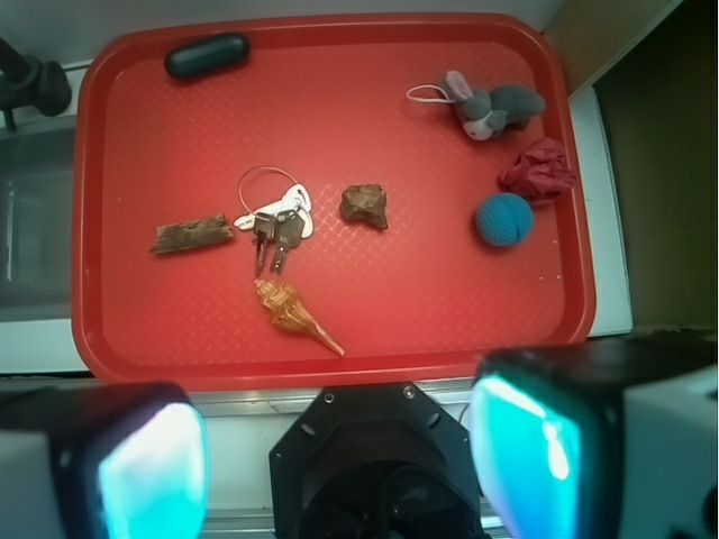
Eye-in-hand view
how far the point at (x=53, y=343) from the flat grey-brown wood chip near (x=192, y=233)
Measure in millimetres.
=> 154
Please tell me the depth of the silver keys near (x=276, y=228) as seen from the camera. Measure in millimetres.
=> 292
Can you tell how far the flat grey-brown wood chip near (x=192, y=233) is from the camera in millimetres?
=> 287
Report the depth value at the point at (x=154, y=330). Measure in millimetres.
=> 289
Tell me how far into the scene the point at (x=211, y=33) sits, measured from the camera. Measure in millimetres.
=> 299
